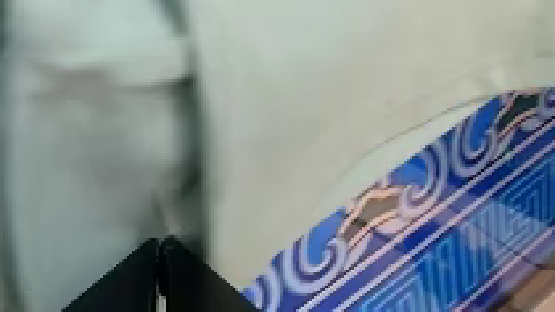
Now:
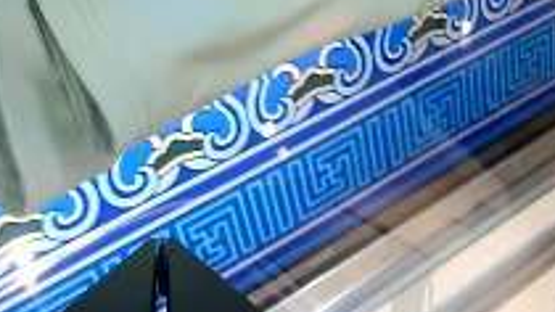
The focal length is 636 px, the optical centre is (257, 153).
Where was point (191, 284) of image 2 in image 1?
on the gripper
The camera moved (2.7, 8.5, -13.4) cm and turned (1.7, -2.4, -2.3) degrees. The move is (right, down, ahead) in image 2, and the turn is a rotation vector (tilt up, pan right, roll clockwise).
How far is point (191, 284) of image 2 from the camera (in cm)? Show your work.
Match in image 1: it moves with the camera, so can't triangulate
Estimated depth ≈ 13.1 cm
